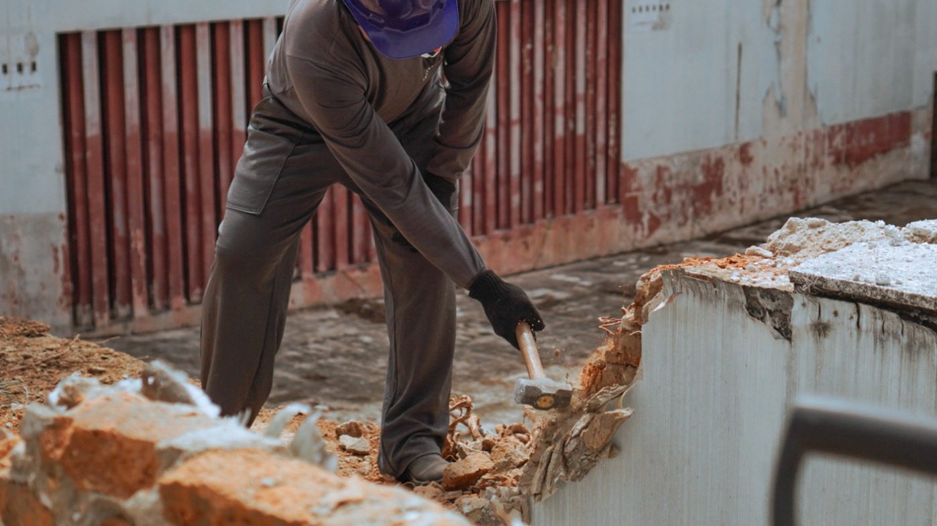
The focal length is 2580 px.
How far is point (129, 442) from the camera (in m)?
4.047
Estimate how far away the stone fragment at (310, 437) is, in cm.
395.3
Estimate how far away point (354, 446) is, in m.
8.742
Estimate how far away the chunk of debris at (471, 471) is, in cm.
774.2
